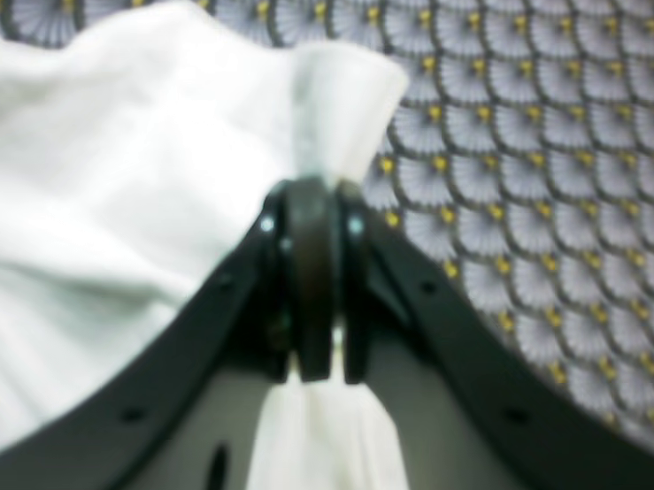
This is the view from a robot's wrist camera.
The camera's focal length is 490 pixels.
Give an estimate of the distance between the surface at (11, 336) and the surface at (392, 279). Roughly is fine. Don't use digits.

one hundred fifty-four millimetres

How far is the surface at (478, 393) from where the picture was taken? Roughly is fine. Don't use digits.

sixty-one millimetres

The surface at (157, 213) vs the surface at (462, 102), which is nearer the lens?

the surface at (157, 213)

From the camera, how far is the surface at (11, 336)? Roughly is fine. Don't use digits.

one hundred seventy-three millimetres

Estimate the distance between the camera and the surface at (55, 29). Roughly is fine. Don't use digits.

two hundred three millimetres

